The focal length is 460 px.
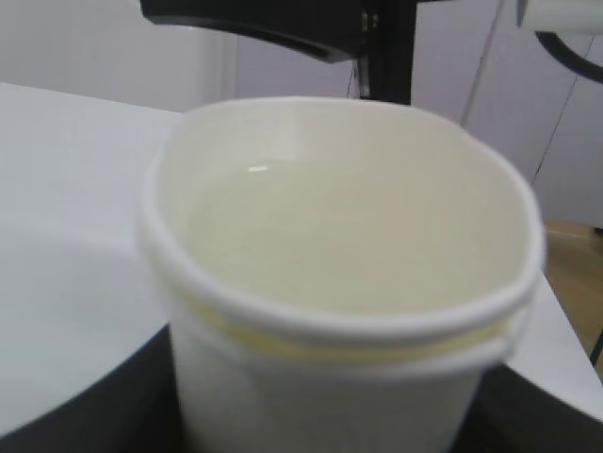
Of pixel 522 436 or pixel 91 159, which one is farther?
pixel 91 159

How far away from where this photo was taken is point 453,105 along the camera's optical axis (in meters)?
1.64

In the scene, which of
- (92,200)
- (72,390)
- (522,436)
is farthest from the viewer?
(92,200)

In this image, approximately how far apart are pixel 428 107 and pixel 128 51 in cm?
111.1

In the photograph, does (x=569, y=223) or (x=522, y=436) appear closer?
(x=522, y=436)

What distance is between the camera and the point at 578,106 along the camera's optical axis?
5.550 feet

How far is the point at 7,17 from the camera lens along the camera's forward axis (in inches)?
23.01

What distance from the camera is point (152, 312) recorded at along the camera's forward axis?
0.25 metres

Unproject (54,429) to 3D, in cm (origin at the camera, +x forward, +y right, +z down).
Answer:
(6.0, -3.2, 2.8)

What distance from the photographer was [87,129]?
453 mm

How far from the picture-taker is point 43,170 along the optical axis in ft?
1.21

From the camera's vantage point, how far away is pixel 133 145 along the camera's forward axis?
43.7cm

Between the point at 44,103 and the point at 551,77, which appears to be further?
the point at 551,77

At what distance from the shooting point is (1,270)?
25.9 centimetres

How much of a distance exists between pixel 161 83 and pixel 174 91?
0.06 metres

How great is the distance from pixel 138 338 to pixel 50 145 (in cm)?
25.6

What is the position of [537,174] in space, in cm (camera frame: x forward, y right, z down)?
(182.2, 92.0, -14.4)

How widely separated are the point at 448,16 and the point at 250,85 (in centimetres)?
68.0

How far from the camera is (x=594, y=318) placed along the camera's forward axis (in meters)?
1.62

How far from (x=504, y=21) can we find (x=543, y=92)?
0.31m

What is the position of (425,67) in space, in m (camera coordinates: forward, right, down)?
(1.571, 0.417, -0.483)

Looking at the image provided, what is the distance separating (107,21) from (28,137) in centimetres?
41.4

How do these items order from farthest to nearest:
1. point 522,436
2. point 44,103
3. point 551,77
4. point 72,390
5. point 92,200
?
point 551,77 → point 44,103 → point 92,200 → point 72,390 → point 522,436
